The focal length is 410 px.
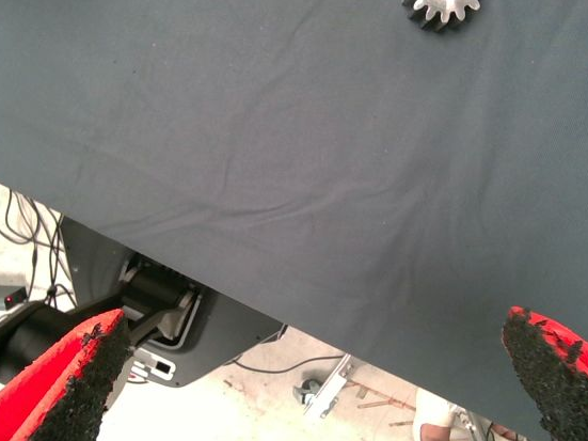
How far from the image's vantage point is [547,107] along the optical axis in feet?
0.939

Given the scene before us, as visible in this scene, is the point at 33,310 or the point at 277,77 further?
the point at 33,310

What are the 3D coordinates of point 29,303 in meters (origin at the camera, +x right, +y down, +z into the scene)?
(-0.390, 0.123, 0.591)

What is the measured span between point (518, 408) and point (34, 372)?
15.22 inches

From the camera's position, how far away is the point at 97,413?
83 millimetres

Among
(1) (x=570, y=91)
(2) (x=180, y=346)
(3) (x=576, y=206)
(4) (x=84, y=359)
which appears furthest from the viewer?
(2) (x=180, y=346)

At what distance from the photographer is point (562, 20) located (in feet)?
0.878

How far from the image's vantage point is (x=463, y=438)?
3.828ft

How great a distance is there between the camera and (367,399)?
4.259ft

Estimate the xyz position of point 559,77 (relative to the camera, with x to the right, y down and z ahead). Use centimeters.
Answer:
(18.1, -9.7, 27.9)

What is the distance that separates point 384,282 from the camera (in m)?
0.336

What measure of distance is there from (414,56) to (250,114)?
0.127 m

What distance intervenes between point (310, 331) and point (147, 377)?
82.9 cm

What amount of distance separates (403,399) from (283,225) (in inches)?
45.53

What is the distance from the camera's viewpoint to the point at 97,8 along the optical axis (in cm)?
30.3

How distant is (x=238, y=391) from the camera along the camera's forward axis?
1348 mm

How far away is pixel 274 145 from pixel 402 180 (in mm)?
102

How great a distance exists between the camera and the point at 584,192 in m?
0.300

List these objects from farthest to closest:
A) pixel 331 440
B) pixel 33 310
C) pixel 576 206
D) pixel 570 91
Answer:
pixel 331 440
pixel 33 310
pixel 576 206
pixel 570 91

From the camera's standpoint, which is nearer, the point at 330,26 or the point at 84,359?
the point at 84,359

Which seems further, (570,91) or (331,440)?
(331,440)

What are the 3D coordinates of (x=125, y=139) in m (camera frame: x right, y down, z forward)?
(-0.136, -0.066, 0.326)

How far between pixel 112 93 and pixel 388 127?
0.217 metres
